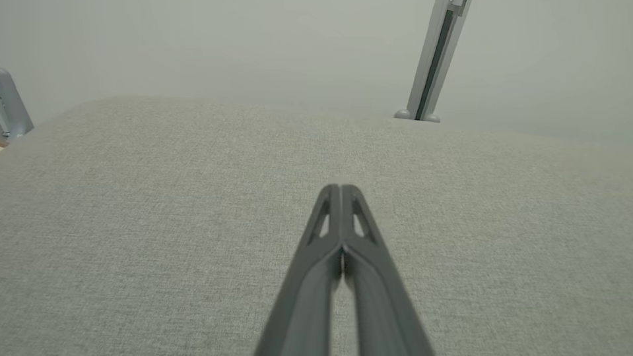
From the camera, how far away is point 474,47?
685mm

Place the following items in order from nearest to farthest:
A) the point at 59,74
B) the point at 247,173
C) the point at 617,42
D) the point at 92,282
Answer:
the point at 92,282, the point at 247,173, the point at 617,42, the point at 59,74

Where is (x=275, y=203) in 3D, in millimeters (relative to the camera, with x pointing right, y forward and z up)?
(-35, 288, -23)

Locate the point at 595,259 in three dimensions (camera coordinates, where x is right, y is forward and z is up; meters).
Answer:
(0.248, 0.258, -0.073)

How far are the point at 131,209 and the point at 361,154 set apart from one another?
22.7 centimetres

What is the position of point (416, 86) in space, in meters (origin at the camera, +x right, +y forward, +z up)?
(0.245, 0.760, 0.224)

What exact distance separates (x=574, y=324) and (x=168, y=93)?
2.854ft

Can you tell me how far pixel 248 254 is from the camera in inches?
9.67

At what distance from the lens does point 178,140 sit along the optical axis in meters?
0.368

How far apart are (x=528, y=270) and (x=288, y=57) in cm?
65.1

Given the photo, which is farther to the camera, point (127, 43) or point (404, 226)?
point (127, 43)

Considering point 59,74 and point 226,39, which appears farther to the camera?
point 59,74

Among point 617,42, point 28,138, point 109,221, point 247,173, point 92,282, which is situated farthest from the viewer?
point 617,42

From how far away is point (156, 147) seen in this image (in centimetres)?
35.5

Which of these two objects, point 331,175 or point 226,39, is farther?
point 226,39

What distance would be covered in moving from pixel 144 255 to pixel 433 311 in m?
0.209

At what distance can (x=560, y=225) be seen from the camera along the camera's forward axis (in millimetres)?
289

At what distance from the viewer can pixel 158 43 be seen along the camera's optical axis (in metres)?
0.742

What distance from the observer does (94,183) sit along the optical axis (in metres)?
0.303

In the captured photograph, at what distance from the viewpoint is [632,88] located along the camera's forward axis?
27.05 inches

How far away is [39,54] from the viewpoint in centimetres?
77.3

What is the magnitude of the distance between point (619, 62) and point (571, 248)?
703 mm

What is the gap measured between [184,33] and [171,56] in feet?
0.218
